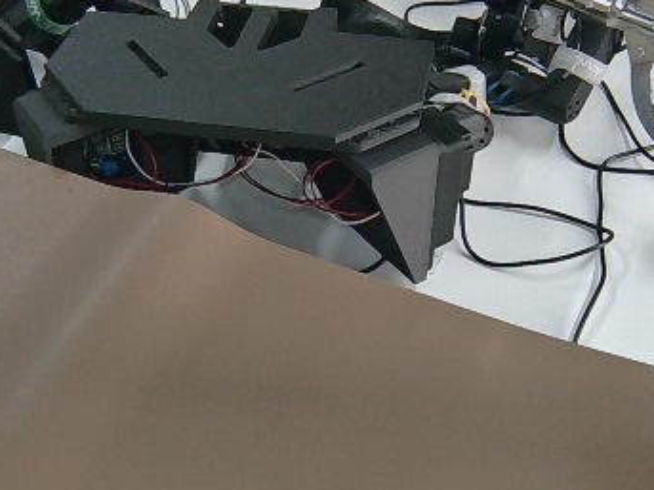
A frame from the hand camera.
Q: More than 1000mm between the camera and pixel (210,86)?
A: No.
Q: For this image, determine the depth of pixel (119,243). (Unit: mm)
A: 493mm from the camera.
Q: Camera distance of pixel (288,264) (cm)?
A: 48.1cm, roughly.
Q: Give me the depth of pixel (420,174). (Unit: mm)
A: About 526mm from the camera.
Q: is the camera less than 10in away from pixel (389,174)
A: No.
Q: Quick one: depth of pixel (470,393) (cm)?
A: Close to 42.2cm.
